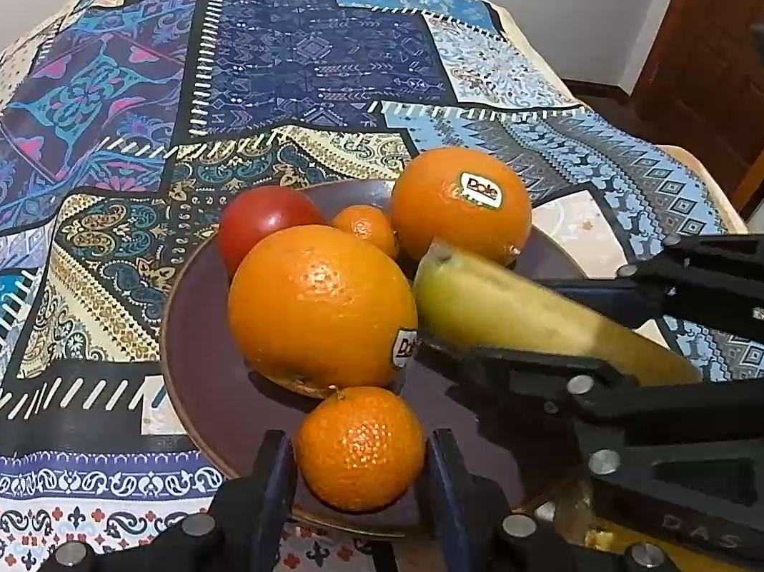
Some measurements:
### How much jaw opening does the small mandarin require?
around 3.6 centimeters

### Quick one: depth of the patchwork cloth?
around 26.5 centimeters

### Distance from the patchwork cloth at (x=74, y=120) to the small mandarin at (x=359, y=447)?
around 33.9 centimeters

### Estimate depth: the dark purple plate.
around 16.9 centimeters

